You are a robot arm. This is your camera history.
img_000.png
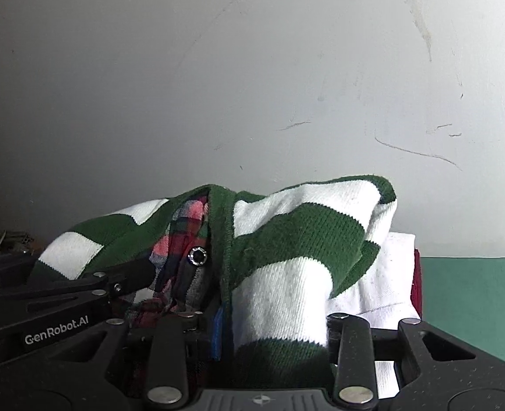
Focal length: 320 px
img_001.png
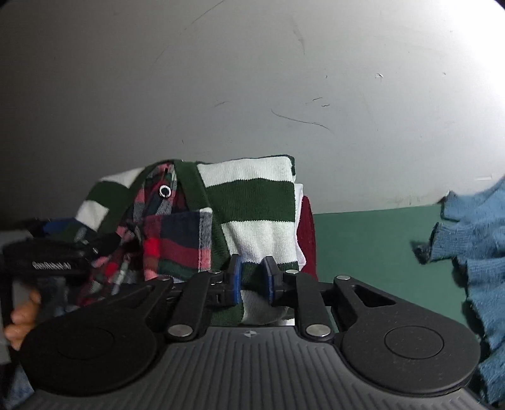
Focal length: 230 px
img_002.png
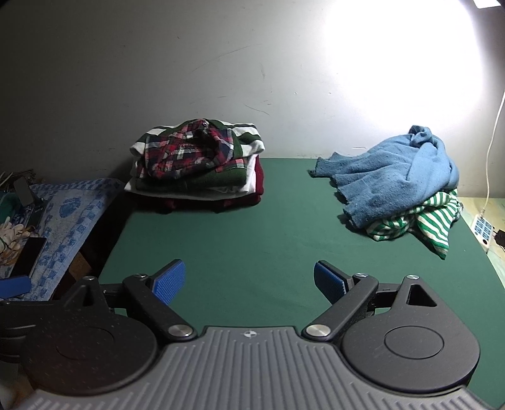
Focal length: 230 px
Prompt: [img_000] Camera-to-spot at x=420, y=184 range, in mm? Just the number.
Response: 241

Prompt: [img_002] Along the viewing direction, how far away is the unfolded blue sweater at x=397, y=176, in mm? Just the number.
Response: 355

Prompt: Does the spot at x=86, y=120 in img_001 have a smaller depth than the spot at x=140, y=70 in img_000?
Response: no

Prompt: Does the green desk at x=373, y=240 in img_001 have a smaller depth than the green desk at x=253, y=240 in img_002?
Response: yes

